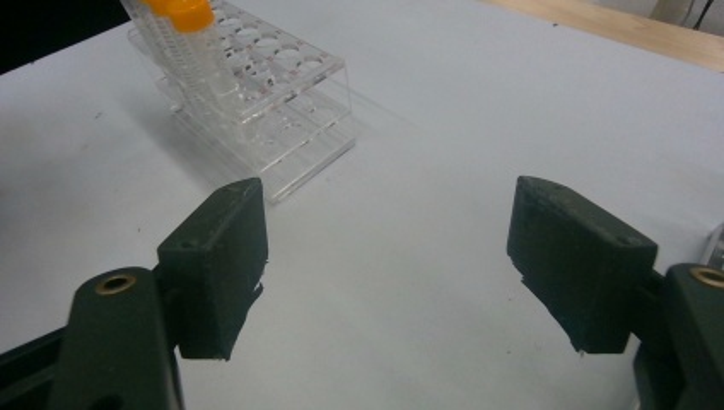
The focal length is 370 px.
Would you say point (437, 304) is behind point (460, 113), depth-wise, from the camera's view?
No.

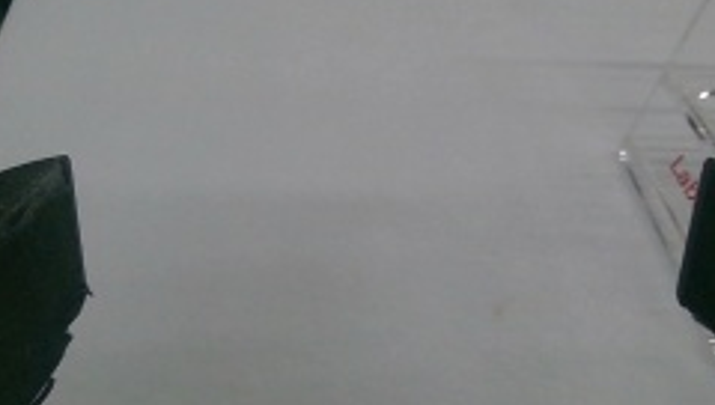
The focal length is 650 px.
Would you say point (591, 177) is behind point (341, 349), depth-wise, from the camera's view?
Yes.

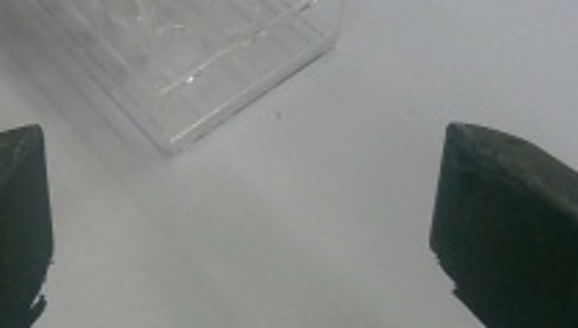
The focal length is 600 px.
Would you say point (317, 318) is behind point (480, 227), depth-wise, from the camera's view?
Yes.

